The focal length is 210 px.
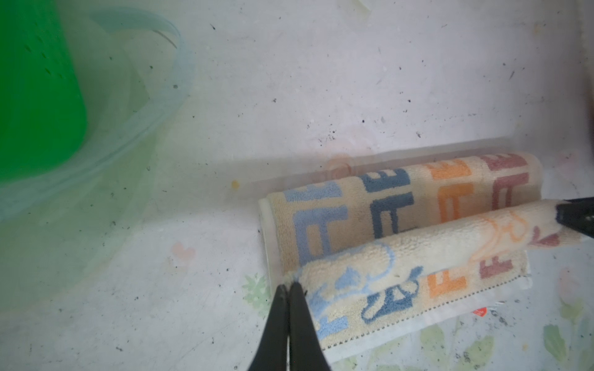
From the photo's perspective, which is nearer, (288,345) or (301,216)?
(288,345)

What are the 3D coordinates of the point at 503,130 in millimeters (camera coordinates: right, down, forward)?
(224, -47, 218)

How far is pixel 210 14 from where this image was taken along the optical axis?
6.15 inches

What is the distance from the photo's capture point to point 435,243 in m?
0.13

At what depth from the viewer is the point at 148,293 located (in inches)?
5.82

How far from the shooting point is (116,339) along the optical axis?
14.4cm

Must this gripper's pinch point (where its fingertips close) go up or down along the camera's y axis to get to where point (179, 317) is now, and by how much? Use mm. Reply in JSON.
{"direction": "down", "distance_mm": 44}

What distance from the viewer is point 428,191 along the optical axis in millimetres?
166

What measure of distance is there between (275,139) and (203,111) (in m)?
0.06

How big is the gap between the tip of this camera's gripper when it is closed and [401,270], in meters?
0.07

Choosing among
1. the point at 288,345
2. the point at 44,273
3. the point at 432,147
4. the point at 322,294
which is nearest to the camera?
the point at 288,345

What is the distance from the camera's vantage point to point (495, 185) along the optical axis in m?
0.18

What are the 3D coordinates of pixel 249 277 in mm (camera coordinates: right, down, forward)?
(-32, 72, 163)

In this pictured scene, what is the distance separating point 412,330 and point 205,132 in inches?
9.23

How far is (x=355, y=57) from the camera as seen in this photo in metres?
0.18

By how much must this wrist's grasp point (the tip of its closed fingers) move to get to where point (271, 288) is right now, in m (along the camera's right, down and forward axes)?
(-0.013, 0.028, 0.066)

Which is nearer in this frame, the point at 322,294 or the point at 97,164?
the point at 322,294

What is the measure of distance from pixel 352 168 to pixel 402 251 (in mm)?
79

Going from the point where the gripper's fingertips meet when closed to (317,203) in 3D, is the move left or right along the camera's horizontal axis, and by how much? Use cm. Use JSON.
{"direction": "right", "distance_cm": 2.0}

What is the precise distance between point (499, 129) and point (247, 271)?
0.28 metres

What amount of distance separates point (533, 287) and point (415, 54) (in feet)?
0.88

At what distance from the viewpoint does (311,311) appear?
3.88 inches

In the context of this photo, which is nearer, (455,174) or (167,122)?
(167,122)

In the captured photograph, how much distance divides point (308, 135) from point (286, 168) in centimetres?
3.2

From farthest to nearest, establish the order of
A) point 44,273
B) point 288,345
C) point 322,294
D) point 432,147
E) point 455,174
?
point 432,147 > point 455,174 > point 44,273 > point 322,294 > point 288,345

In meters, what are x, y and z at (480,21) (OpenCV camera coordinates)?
(0.194, -0.149, 0.211)

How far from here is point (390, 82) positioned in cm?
18.9
